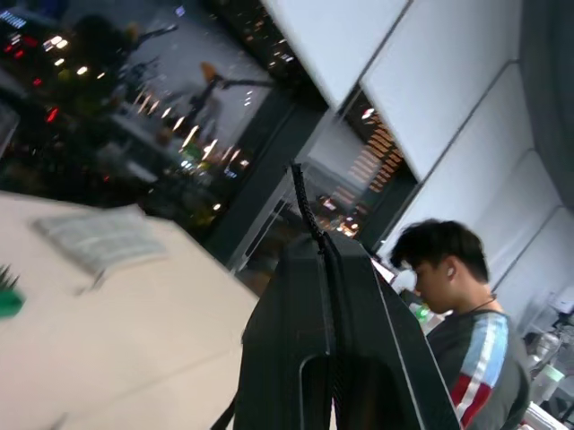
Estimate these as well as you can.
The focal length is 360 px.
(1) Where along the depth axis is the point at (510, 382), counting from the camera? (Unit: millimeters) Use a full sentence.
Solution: The point at (510, 382) is at a depth of 723 millimeters.
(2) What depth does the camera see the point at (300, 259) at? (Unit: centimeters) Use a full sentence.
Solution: Relative to the camera, the point at (300, 259) sits at a depth of 7.8 centimeters.
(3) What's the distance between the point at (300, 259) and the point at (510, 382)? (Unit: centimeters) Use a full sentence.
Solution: The point at (510, 382) lies at a distance from the point at (300, 259) of about 85.4 centimeters.
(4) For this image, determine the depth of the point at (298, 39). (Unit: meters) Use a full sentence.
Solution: From the viewpoint of this photo, the point at (298, 39) is 1.130 meters away.
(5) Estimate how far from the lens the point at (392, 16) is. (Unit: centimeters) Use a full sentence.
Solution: The depth of the point at (392, 16) is 133.2 centimeters.
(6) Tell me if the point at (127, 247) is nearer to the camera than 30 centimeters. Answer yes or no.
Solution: No
